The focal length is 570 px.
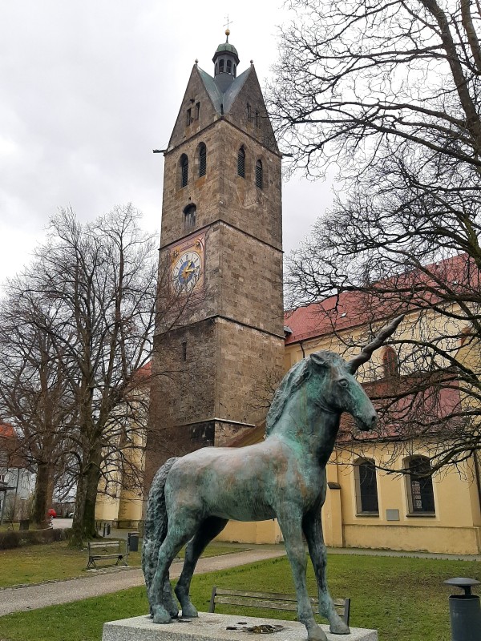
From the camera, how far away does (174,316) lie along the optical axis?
26.7 metres

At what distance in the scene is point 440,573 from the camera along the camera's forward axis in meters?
13.6

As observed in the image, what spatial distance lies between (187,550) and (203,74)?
119 feet

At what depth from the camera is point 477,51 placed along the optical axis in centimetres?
910

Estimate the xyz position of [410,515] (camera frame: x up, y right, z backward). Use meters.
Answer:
(-7.16, 6.22, -20.89)

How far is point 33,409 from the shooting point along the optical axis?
19672mm

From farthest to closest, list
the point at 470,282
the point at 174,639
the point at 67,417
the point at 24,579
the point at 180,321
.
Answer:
the point at 180,321
the point at 67,417
the point at 24,579
the point at 470,282
the point at 174,639

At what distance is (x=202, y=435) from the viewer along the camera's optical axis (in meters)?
26.7

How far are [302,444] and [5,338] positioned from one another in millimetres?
18673

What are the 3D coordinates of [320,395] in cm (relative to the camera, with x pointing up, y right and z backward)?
(-53, 56, -400)

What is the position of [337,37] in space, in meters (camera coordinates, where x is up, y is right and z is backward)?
(4.80, 1.64, -9.65)

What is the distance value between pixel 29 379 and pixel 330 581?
13549mm

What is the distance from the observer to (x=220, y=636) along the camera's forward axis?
154 inches

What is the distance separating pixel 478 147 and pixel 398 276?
264 cm

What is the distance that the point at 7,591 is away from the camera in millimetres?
11414

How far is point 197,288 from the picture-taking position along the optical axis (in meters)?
29.8

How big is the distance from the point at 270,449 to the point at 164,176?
3296cm

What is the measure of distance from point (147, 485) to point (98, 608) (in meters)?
11.8

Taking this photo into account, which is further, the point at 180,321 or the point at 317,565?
the point at 180,321

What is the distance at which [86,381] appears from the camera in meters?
20.6

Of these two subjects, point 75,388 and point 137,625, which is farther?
point 75,388

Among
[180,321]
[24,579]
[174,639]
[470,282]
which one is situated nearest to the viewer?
[174,639]

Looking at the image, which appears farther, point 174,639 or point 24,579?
point 24,579
